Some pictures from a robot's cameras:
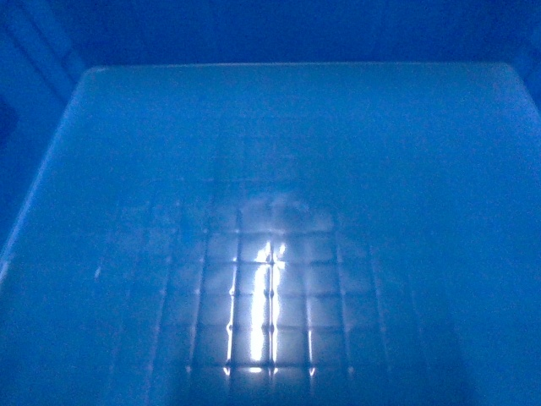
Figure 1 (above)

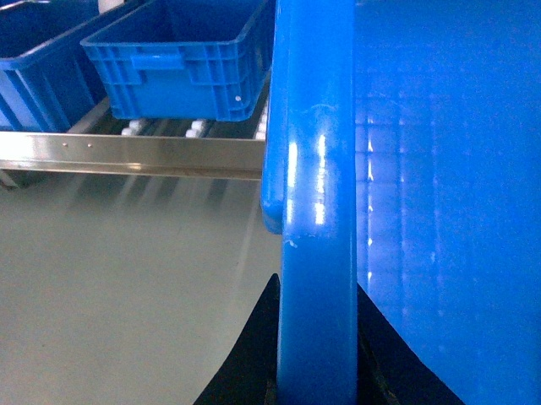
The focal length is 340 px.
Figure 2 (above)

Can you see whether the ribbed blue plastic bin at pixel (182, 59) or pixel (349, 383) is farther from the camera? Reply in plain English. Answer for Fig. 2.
Between the ribbed blue plastic bin at pixel (182, 59) and pixel (349, 383), the object deeper in the scene is the ribbed blue plastic bin at pixel (182, 59).
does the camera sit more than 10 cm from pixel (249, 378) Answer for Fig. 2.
No
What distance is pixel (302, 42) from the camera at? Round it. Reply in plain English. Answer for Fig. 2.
Judging by eye, pixel (302, 42) is 8 cm from the camera.
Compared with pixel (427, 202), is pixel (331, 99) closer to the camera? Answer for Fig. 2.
Yes
